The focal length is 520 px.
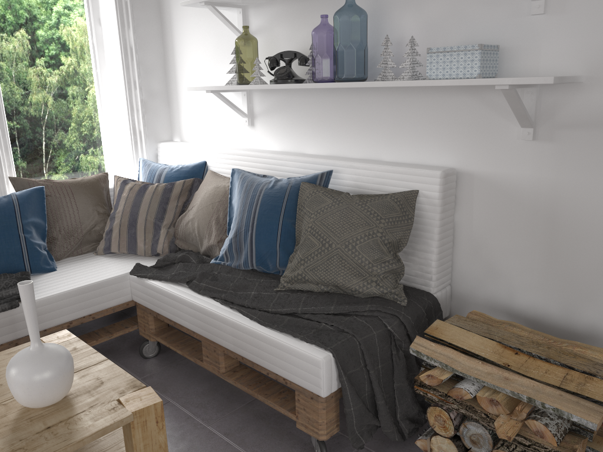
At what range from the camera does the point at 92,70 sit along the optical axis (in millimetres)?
3222

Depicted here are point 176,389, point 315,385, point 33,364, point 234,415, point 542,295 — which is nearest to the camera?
point 33,364

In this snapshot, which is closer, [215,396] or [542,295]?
[542,295]

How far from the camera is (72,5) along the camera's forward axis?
10.1 feet

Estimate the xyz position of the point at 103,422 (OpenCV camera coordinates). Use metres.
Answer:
(-0.47, 0.47, 1.25)

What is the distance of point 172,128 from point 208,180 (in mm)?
866

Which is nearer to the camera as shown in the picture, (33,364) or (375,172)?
(33,364)

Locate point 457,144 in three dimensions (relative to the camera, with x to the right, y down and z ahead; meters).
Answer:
(0.60, -0.32, 2.03)

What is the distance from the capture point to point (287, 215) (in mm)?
2188

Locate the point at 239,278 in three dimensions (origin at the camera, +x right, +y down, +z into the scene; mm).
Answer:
(-261, 219, 2195)

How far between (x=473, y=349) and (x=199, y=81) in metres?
2.20

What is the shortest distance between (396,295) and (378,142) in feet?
2.41

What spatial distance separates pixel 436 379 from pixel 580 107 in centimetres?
100

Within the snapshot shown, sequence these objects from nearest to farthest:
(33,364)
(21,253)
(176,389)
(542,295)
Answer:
(33,364) < (542,295) < (176,389) < (21,253)

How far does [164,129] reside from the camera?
11.0 feet

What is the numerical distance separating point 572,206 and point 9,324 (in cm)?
215

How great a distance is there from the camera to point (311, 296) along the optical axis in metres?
1.95

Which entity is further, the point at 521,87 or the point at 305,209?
the point at 305,209

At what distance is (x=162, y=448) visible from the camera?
1.36 m

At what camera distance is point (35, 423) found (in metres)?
1.25

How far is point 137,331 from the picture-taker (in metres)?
2.78

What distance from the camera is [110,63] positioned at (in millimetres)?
3197

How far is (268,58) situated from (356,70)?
7.35 metres
